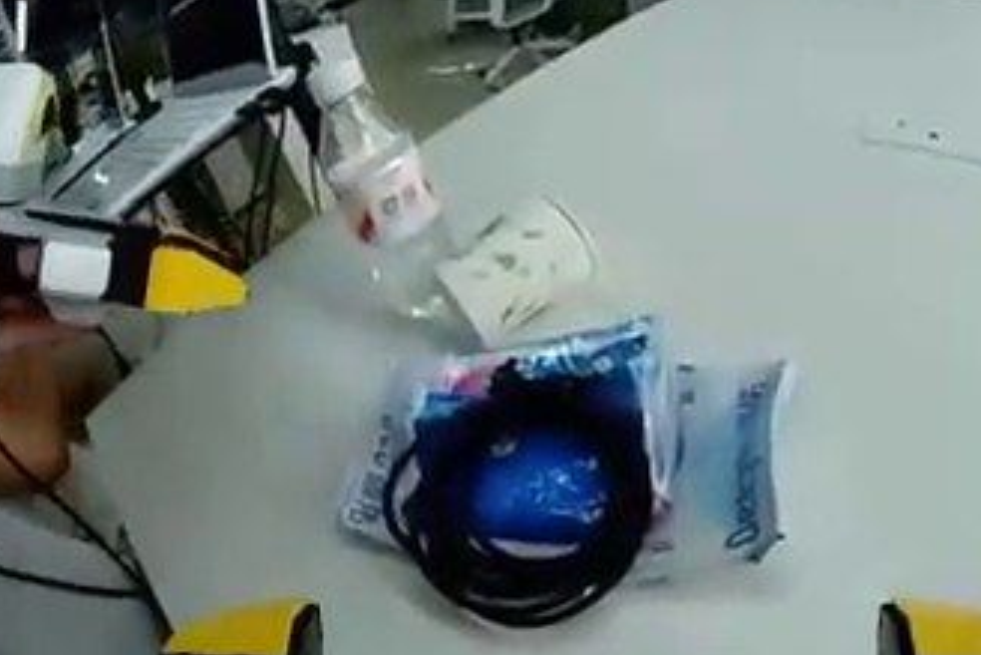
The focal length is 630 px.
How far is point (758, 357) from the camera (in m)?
0.313
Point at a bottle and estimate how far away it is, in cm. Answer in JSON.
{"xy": [369, 160], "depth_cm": 33.8}
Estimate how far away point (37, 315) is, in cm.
21.7
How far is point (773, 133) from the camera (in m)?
0.491
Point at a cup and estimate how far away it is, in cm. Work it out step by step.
Position in the image: (530, 258)
Endpoints: (458, 307), (579, 225)
Size in the image = √((579 − 458)² + (307 − 225)²) = 146 px
Real size ≈ 8.1 cm
Distance = focal length × real size / size in the image = 630 × 8.1 / 146 = 35.0 cm
